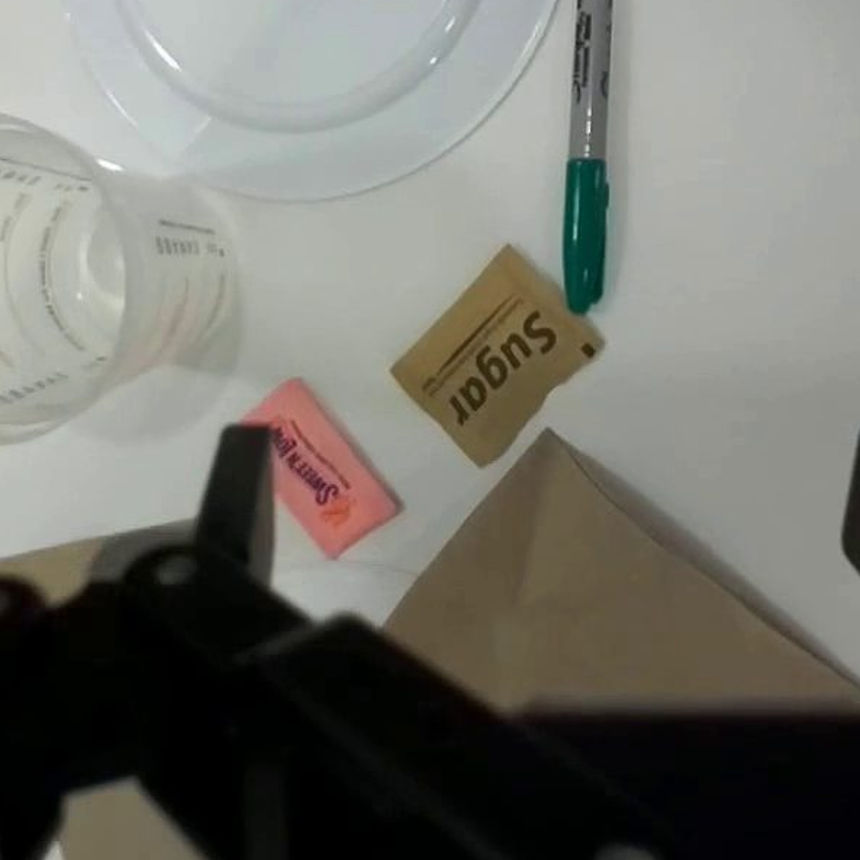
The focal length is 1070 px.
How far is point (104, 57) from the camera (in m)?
0.398
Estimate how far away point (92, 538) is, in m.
0.419
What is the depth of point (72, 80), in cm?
40.3
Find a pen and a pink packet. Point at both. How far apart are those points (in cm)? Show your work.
Pen: at (585, 191), depth ≈ 35.1 cm
Pink packet: at (338, 502), depth ≈ 39.3 cm
Gap across the image ≈ 13.6 cm
Depth gap = 39.3 - 35.1 = 4.2 cm
Straight-line distance = √(gap across the image² + depth gap²) = √(13.6² + 4.2²) = 14.2 cm
